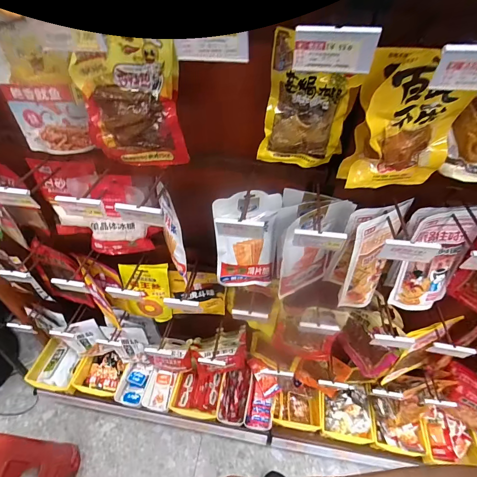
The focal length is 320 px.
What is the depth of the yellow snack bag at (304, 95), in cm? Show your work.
Endpoints: (292, 29), (272, 163)
Physical size ≈ 22.5 cm
Apparent size = √((292 - 272)² + (163 - 29)²) = 135 px
Distance from the camera = focal length · physical size / apparent size = 320 · 22.5 / 135 = 53.3 cm
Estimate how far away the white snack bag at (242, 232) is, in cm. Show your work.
Endpoints: (245, 190), (245, 285)
Physical size ≈ 21.5 cm
Apparent size = 285 - 190 = 95 px
Distance from the camera = focal length · physical size / apparent size = 320 · 21.5 / 95 = 72.4 cm
